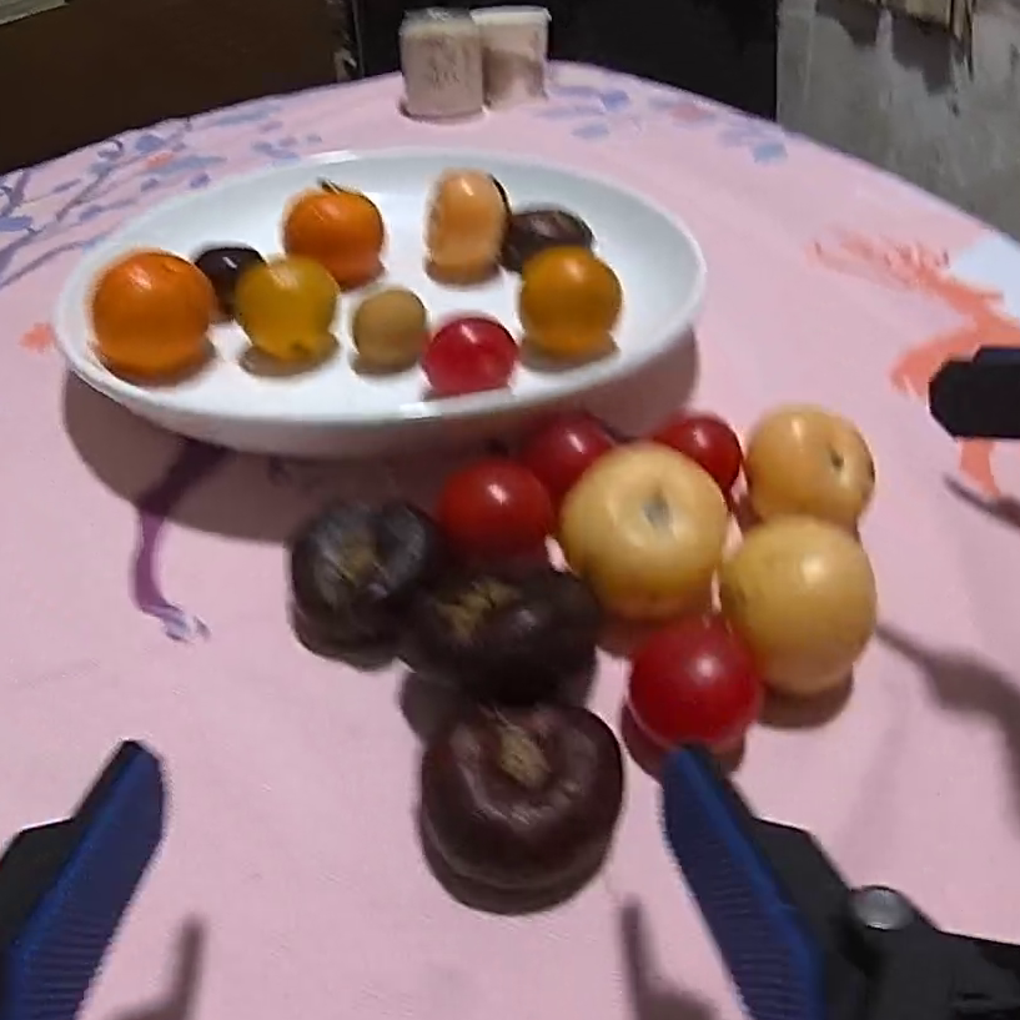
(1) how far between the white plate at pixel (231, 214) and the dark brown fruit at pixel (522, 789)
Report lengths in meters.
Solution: 0.325 meters
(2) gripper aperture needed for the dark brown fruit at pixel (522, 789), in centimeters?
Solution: 3.9 centimeters
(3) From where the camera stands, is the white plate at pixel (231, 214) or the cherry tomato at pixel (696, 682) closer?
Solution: The cherry tomato
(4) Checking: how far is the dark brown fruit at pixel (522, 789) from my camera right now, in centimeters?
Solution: 14.1 centimeters
